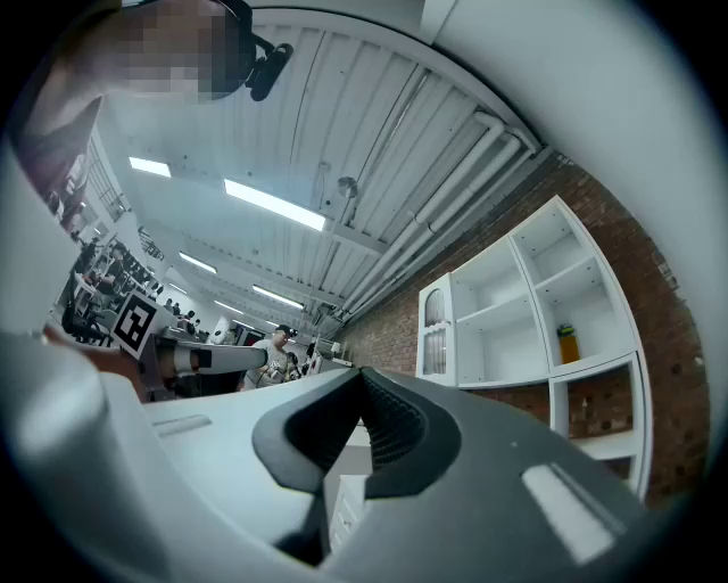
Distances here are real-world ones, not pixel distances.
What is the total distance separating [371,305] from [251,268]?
2.610m

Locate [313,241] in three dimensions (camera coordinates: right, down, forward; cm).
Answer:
(-77.0, -65.8, 243.4)

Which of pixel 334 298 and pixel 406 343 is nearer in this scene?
pixel 406 343

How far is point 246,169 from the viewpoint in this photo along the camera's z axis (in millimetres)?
1520

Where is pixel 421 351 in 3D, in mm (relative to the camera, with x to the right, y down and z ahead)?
(340, 394, 982)

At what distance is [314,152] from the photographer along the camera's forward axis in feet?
4.459

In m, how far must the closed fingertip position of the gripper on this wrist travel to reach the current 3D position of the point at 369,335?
2.654

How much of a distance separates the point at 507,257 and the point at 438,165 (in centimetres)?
107.6

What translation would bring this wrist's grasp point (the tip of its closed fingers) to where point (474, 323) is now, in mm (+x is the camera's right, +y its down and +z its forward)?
(586, 145, 705)

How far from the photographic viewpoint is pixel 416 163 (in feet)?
4.348

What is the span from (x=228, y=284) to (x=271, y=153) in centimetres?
448.5

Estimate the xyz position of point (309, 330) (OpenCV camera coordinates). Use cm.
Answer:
(-167.2, 133.1, 494.4)

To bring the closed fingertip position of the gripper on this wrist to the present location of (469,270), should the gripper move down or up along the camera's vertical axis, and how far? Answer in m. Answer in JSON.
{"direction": "up", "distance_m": 0.149}

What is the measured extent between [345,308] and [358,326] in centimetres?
46.0

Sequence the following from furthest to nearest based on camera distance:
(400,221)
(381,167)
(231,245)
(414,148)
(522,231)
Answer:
(231,245), (400,221), (381,167), (414,148), (522,231)

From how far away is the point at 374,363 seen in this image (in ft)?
6.935

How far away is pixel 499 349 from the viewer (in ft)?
2.445

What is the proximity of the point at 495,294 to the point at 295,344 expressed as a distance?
17.331 ft

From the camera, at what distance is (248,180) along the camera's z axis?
164.7 centimetres

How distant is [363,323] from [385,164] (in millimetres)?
2481

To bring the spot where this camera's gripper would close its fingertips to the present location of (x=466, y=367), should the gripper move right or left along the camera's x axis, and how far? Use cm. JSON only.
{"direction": "right", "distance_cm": 51.4}

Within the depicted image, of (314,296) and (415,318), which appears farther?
(314,296)

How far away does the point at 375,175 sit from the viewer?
4.958 ft

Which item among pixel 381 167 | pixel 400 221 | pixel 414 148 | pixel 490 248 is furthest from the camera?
pixel 400 221

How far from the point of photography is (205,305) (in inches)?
199.44

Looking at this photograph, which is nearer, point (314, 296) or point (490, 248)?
point (490, 248)

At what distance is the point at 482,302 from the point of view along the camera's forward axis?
3.172ft
